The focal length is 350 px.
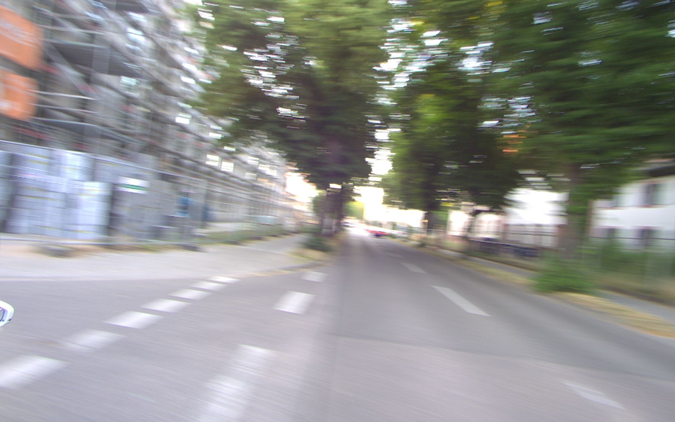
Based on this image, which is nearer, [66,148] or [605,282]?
[605,282]

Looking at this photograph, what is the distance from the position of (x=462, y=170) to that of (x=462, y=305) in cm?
1463

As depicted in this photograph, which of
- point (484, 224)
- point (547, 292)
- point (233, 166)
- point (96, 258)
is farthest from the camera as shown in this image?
point (484, 224)

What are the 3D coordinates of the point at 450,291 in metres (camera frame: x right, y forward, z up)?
(3.13, 9.69, -1.91)

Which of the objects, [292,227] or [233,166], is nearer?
[292,227]

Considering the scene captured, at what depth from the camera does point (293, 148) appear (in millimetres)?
15166

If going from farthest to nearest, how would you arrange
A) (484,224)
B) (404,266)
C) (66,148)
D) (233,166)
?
(484,224) > (233,166) > (66,148) > (404,266)

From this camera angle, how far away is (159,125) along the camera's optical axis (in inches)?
975

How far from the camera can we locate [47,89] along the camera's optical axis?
51.7ft

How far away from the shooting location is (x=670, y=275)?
13632 millimetres

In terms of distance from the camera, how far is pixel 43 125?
15.8 metres

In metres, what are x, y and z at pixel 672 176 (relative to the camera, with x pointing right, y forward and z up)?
(20.64, 21.46, 2.61)

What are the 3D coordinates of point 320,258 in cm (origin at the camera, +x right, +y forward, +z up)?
(-74, 1396, -148)

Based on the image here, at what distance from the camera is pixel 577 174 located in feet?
36.8

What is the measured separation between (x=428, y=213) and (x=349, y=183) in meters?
19.3

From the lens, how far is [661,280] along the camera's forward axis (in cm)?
1352

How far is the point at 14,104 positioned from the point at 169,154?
442 inches

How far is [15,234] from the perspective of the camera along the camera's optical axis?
11.1 meters

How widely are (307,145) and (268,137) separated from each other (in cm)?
251

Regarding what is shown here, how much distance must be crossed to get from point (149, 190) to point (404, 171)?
66.5 ft

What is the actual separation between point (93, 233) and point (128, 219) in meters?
1.38

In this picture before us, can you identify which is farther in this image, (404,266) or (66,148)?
(66,148)

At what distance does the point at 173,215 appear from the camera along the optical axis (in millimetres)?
16289
